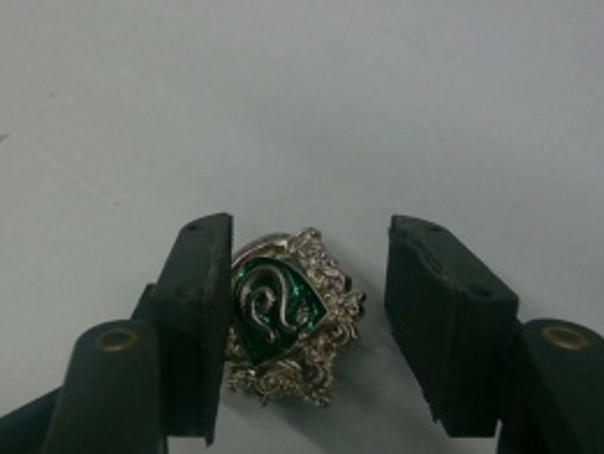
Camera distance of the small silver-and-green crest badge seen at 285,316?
Around 9.3 cm.
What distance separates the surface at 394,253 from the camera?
Around 9.4 cm.
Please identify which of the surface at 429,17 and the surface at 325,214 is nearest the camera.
The surface at 325,214.
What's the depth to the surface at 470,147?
Around 13.2 cm.
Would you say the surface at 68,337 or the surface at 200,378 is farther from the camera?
The surface at 68,337.
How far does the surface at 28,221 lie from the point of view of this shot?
Around 12.6 cm.
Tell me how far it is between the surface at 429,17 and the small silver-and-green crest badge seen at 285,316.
Around 10.3 cm.
